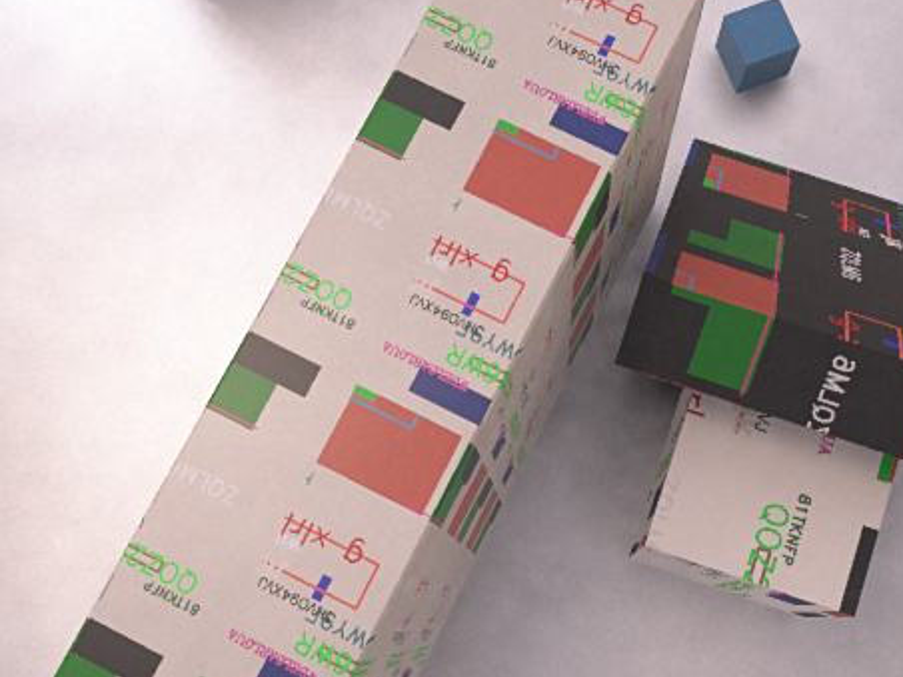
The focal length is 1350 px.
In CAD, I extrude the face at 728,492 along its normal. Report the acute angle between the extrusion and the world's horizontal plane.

90 deg

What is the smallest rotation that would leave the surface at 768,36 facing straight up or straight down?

0 deg

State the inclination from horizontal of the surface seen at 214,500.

0 deg

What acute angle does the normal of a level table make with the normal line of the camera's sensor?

12 deg

